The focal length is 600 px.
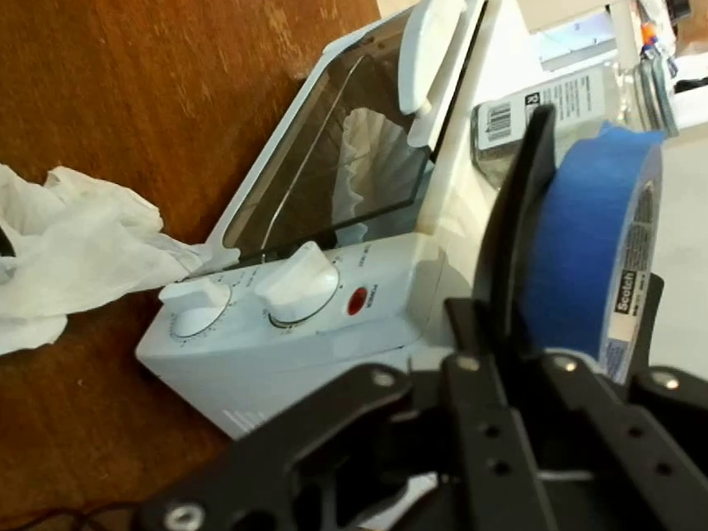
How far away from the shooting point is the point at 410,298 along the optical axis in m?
0.26

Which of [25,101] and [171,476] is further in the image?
[171,476]

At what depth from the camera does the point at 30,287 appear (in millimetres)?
286

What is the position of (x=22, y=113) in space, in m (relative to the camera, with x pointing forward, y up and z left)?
(0.340, 0.084, 0.182)

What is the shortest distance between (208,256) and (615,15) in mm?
2911

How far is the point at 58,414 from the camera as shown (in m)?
0.33

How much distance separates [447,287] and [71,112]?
248 millimetres

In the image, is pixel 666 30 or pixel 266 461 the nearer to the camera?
pixel 266 461

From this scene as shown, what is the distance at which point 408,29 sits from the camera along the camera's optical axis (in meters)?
0.34

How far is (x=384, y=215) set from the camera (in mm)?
300

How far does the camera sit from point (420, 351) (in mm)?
265

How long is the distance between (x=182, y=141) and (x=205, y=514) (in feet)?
1.25

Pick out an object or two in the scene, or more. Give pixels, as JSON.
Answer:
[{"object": "round blue tape roll", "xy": [569, 247]}]

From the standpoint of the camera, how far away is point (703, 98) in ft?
5.38

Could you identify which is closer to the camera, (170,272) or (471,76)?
(170,272)

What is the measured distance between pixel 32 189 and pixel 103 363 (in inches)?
4.13

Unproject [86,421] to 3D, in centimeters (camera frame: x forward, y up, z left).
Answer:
(33.9, -8.7, 14.8)

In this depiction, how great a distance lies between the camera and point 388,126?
470 mm
